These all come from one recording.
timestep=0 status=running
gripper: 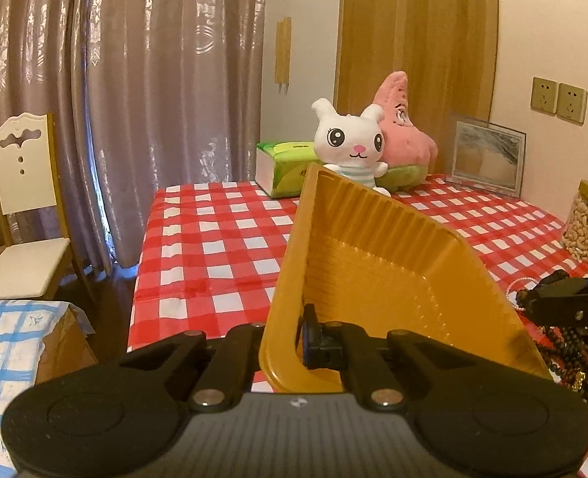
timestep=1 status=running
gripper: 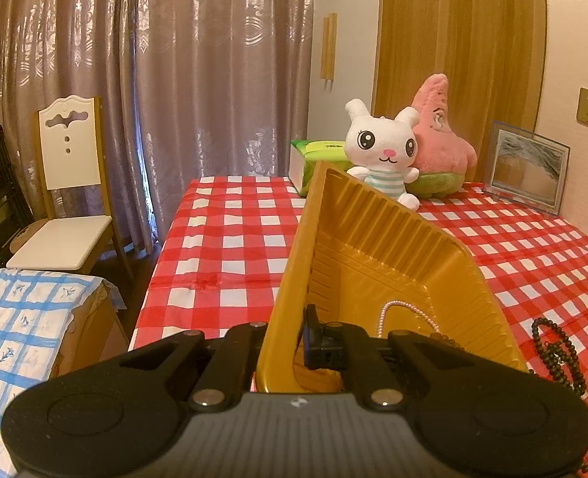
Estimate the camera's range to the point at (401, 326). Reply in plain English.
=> From the lens, the point at (401, 326) is about 25.9 centimeters away.
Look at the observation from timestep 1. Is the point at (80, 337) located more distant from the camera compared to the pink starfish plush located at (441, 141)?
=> Yes.
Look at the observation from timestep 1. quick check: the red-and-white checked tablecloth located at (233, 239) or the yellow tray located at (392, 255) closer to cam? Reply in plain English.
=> Comparing the red-and-white checked tablecloth located at (233, 239) and the yellow tray located at (392, 255), the smaller distance from the camera belongs to the yellow tray.
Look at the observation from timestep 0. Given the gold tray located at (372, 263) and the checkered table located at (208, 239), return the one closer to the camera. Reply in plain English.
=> Depth-wise, of the gold tray located at (372, 263) and the checkered table located at (208, 239), the nearer is the gold tray.
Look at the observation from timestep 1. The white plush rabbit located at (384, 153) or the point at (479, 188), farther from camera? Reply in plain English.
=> Between the white plush rabbit located at (384, 153) and the point at (479, 188), the object deeper in the scene is the point at (479, 188).
